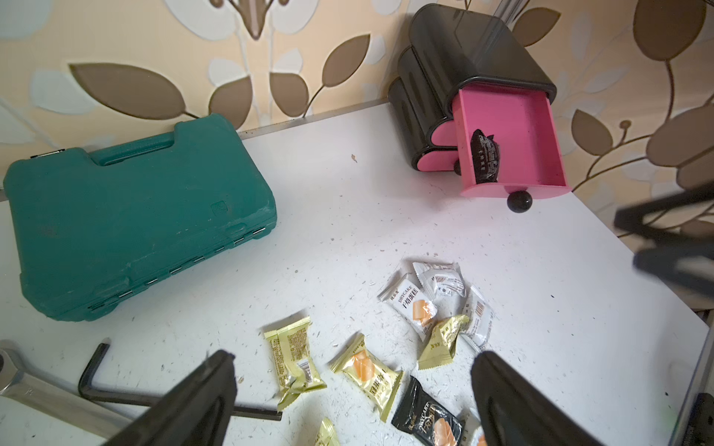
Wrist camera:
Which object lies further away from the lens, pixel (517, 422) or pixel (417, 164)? Pixel (417, 164)
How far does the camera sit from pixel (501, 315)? 15.2 in
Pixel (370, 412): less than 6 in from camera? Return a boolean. False
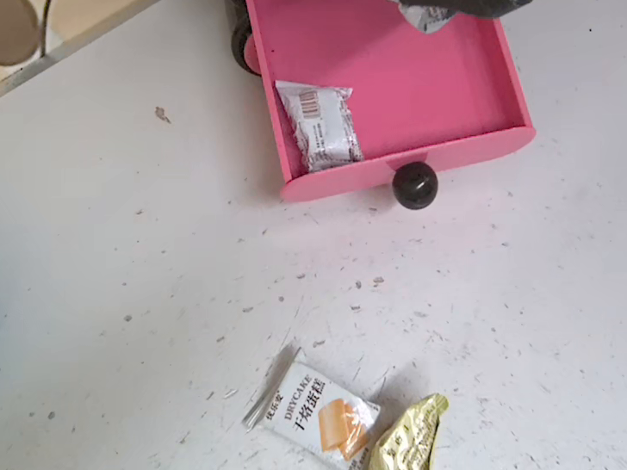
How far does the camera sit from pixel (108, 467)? 13.5 in
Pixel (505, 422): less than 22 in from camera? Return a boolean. True
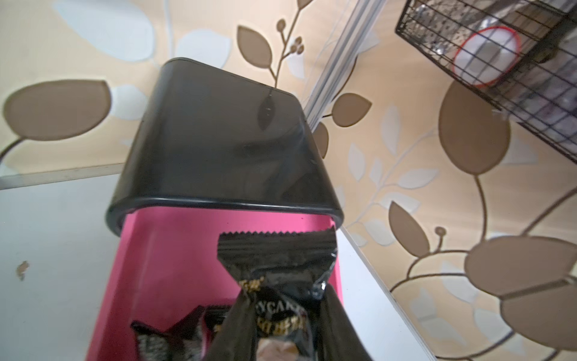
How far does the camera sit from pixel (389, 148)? 15.9 in
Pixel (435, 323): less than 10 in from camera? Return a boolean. False
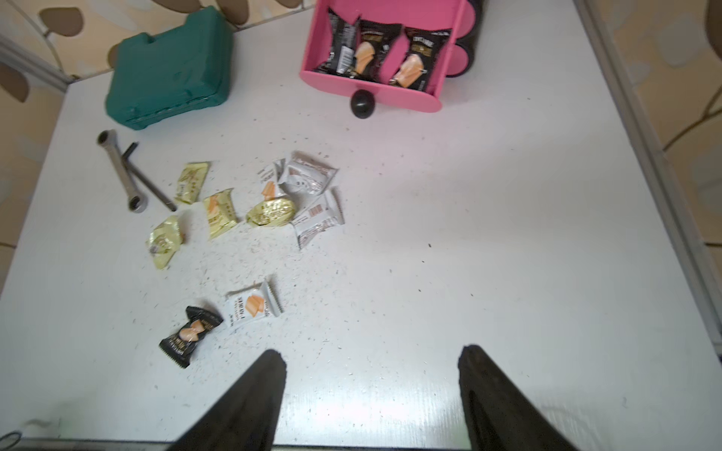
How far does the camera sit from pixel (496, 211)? 13.6 in
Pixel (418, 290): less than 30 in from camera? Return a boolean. True
